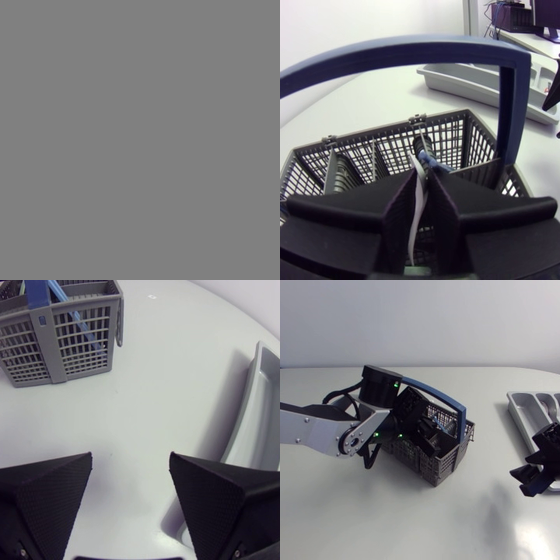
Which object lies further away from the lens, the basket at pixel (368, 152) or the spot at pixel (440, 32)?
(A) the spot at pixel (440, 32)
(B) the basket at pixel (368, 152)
A
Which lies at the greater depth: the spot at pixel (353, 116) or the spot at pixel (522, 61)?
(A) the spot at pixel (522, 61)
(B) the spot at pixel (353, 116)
B
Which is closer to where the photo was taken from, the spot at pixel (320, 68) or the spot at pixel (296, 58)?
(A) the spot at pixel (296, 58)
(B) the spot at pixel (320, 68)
B
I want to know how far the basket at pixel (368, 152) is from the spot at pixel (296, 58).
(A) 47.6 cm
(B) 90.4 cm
A
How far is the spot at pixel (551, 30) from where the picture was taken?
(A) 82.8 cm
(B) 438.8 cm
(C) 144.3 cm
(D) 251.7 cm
A
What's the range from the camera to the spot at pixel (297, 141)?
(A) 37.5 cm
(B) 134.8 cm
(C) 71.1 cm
A
